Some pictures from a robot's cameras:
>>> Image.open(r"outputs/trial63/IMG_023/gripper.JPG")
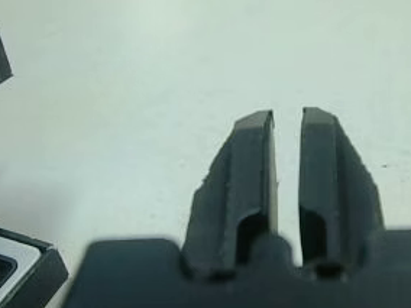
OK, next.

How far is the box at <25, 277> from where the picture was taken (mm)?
181mm.
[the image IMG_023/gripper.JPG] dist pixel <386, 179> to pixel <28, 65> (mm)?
278mm.
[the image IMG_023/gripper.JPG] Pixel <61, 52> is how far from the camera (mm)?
368mm.
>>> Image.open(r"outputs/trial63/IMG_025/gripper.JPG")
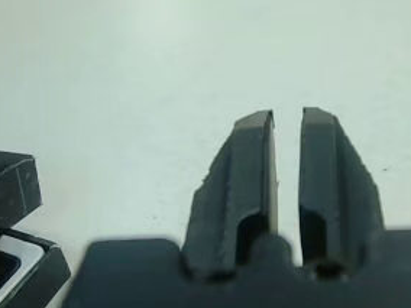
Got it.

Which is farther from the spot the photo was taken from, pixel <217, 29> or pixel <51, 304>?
Pixel <217, 29>.
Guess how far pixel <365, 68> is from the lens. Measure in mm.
333mm.
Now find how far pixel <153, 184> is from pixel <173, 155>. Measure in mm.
25mm.
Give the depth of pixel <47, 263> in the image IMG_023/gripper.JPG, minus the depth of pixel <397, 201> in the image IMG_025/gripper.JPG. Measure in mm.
-34mm.
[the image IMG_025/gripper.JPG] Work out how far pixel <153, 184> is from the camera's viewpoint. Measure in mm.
249mm.
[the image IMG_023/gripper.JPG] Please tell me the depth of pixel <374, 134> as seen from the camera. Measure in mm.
262mm.
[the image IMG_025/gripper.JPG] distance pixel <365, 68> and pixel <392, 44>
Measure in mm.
58mm.
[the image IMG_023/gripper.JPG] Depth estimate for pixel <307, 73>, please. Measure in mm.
324mm.
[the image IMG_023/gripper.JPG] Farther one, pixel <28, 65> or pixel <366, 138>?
Pixel <28, 65>.
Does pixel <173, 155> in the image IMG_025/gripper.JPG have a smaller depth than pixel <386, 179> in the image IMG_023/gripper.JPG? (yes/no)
No.
